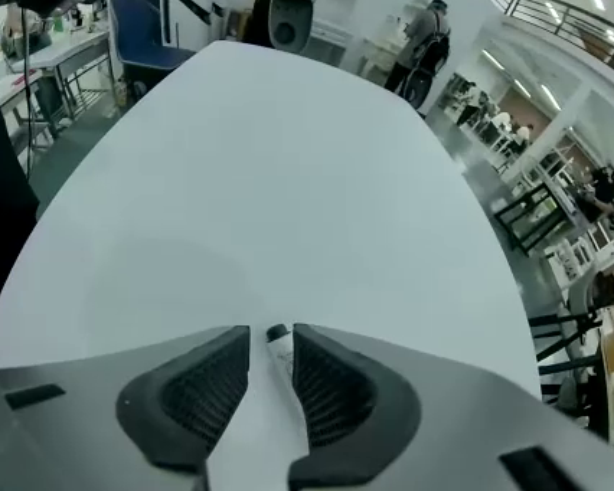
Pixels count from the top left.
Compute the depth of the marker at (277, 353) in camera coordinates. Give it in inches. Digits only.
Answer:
5.1
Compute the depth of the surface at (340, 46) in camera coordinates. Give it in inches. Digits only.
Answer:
72.2
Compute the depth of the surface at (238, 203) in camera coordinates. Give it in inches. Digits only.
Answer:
7.2
